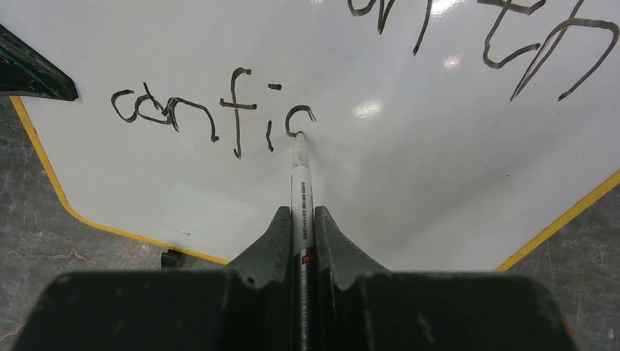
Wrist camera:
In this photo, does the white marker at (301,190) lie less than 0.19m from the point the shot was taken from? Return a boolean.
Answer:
true
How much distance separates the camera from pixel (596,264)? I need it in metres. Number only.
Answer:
0.336
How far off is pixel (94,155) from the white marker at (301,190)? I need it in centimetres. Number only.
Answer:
16.6
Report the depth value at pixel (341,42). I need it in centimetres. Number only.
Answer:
14.2
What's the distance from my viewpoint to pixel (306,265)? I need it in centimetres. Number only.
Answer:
8.4
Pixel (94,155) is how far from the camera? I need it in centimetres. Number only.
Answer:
21.9
